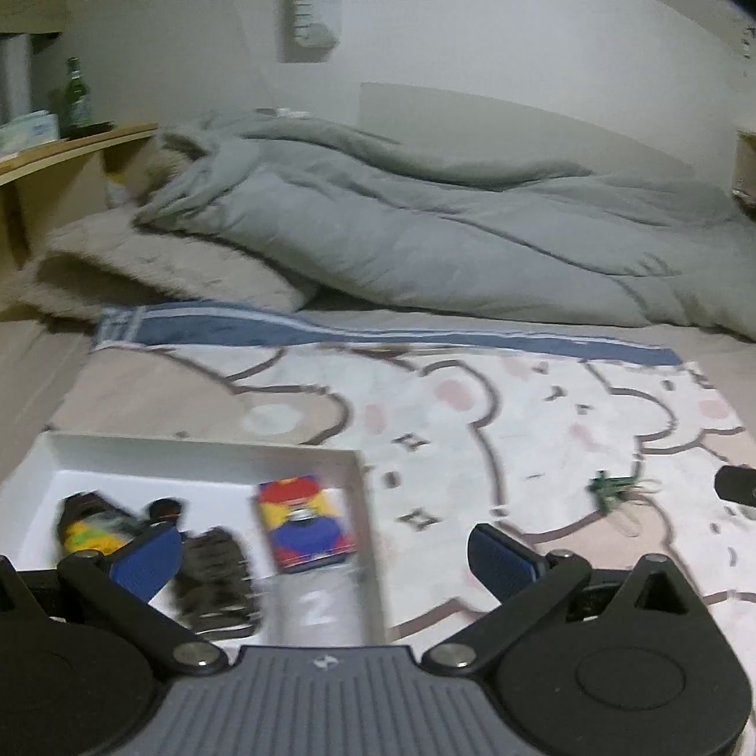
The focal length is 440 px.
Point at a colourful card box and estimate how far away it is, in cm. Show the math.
Pixel: (305, 528)
Edges: (266, 535), (337, 510)
Apparent size = √((337 - 266)² + (535 - 510)²) = 75 px
Real size ≈ 6.6 cm
Depth = focal length × real size / apparent size = 440 × 6.6 / 75 = 38.7 cm
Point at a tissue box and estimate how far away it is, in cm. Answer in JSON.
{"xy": [20, 135], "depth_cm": 56.6}
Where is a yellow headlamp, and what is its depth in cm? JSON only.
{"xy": [93, 534], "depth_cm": 28.5}
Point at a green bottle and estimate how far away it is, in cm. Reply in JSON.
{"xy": [76, 97], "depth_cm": 76.5}
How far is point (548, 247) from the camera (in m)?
0.69
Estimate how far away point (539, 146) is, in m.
0.94
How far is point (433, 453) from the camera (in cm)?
45.4
